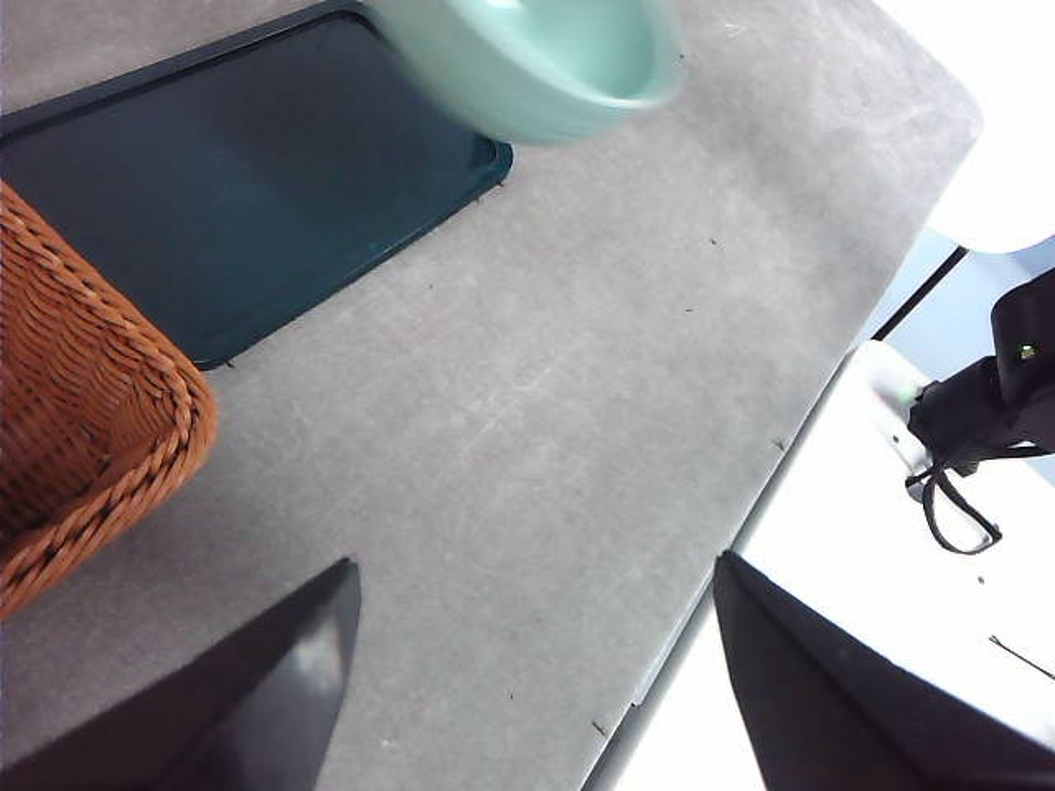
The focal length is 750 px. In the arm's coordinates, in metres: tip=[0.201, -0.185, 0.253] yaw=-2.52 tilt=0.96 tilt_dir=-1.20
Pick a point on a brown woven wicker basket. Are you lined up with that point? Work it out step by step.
Brown woven wicker basket: at (107, 412)
Where the gripper would land if lowered straight down: (358, 756)
Error right in the image ≈ -0.121 m
Error up in the image ≈ 0.119 m
Image right, in the arm's axes = (cos(yaw), sin(yaw)) = (cos(-2.52), sin(-2.52)) = (-0.813, -0.582)
Image up, in the arm's axes = (-sin(yaw), cos(yaw)) = (0.582, -0.813)
Move = error right × image right + error up × image up = -0.121 × (-0.813, -0.582) + 0.119 × (0.582, -0.813) = (0.168, -0.026) m
Target = tip + move = (0.201, -0.185) + (0.168, -0.026) = (0.369, -0.211) m
Distance to move = √(0.168² + (-0.026)²) = 0.170 m
Lined up (within 0.02 m)? 0.170 ≥ 0.02, so no
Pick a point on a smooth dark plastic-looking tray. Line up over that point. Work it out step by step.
Smooth dark plastic-looking tray: at (243, 173)
Where the gripper would land if lowered straight down: (358, 756)
Error right in the image ≈ -0.100 m
Error up in the image ≈ 0.282 m
Image right, in the arm's axes = (cos(yaw), sin(yaw)) = (cos(-2.52), sin(-2.52)) = (-0.813, -0.582)
Image up, in the arm's axes = (-sin(yaw), cos(yaw)) = (0.582, -0.813)
Move = error right × image right + error up × image up = -0.100 × (-0.813, -0.582) + 0.282 × (0.582, -0.813) = (0.245, -0.171) m
Target = tip + move = (0.201, -0.185) + (0.245, -0.171) = (0.446, -0.356) m
Distance to move = √(0.245² + (-0.171)²) = 0.299 m
Lined up before moving (within 0.02 m)? 0.299 ≥ 0.02, so no
